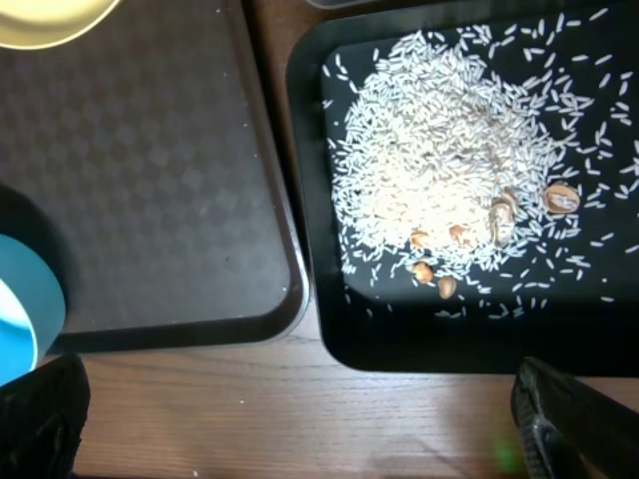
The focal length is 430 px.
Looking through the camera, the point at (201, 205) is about 0.271m away.
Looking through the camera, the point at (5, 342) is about 0.334m away.
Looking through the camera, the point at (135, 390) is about 0.351m away.
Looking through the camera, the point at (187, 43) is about 0.235m away.
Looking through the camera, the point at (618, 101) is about 0.215m away.
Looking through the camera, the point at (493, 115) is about 0.224m away.
